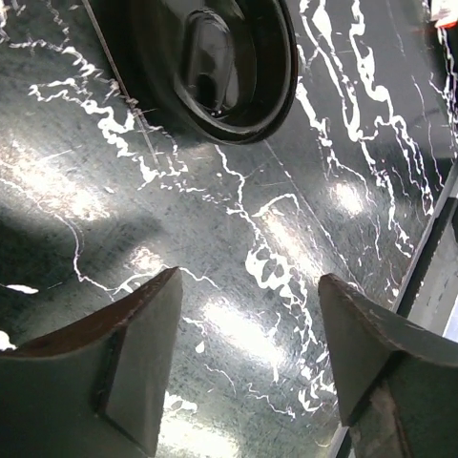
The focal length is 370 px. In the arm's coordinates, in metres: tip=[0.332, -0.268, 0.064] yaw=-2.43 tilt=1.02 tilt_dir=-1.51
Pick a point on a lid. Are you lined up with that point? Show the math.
Lid: pixel (219, 57)
Spot straight below the gripper: (181, 261)
Error right in the picture ≈ 0.014 m
Error up in the picture ≈ 0.097 m
Picture right, in the arm's axes = (cos(yaw), sin(yaw)) = (cos(-2.43), sin(-2.43)) = (-0.757, -0.653)
Picture up, in the arm's axes = (-sin(yaw), cos(yaw)) = (0.653, -0.757)
Move = error right * picture right + error up * picture up = 0.014 * (-0.757, -0.653) + 0.097 * (0.653, -0.757) = (0.053, -0.083) m
New position = tip + move = (0.332, -0.268) + (0.053, -0.083) = (0.385, -0.351) m
Distance to move = sqrt(0.053^2 + (-0.083)^2) = 0.098 m
Lined up (within 0.02 m)? 0.098 >= 0.02, so no
